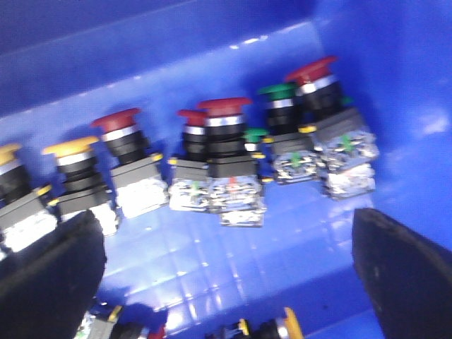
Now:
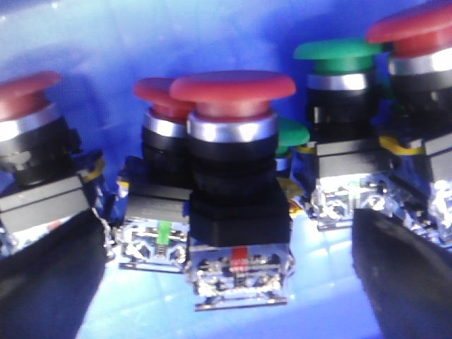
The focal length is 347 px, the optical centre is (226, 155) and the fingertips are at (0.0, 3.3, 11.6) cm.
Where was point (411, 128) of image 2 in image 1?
[312, 120]
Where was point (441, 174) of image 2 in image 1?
[325, 138]
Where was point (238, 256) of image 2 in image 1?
[231, 182]
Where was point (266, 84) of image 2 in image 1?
[237, 98]
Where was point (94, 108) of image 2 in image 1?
[154, 129]
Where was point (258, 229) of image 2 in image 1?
[241, 167]
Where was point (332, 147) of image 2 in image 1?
[279, 137]
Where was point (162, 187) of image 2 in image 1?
[193, 162]
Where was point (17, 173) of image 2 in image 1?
[120, 156]
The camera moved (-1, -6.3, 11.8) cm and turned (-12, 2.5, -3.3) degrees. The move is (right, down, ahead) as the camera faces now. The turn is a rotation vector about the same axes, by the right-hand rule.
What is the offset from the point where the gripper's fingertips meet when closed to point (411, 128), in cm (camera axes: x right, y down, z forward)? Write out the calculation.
Same point in image 1: (312, 120)
Lens distortion: small
With the camera's turn undone = (312, 120) rotated by (12, -2.5, 3.3) degrees = (303, 50)
Disparity in x = 303 - 411 = -108 px
Pixels from centre = 303 - 226 = 77 px
Depth = (focal length * move right - pixels from centre * move ahead) / disparity = (347 * (-1) - 77 * 11.8) / (-108) = (-347 - 908.6) / (-108) = -1255.6 / (-108) = 11.6 cm
Right of the camera = (x - centre x) * depth / focal length = (411 - 226) * 11.6 / 347 = 6.2 cm
Down from the camera = (y - centre y) * depth / focal length = (128 - 155) * 11.6 / 347 = -0.9 cm
From the fingertips = (right, down, depth) - fingertips = (6.2, -0.9, 11.6) - (0.0, 3.3, 11.6) = (6.2, -4.2, 0.0) cm
Would the fingertips close on that exact spot? no
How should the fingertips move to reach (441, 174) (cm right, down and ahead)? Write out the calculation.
Same point in image 1: (325, 138)
Lens distortion: small
With the camera's turn undone = (325, 138) rotated by (12, -2.5, 3.3) degrees = (315, 69)
Disparity in x = 315 - 441 = -126 px
Pixels from centre = 315 - 226 = 89 px
Depth = (focal length * move right - pixels from centre * move ahead) / disparity = (347 * (-1) - 89 * 11.8) / (-126) = (-347 - 1050.2) / (-126) = -1397.2 / (-126) = 11.1 cm
Right of the camera = (x - centre x) * depth / focal length = (441 - 226) * 11.1 / 347 = 6.9 cm
Down from the camera = (y - centre y) * depth / focal length = (174 - 155) * 11.1 / 347 = 0.6 cm
From the fingertips = (right, down, depth) - fingertips = (6.9, 0.6, 11.1) - (0.0, 3.3, 11.6) = (6.9, -2.7, -0.5) cm
Would the fingertips close on that exact spot? no
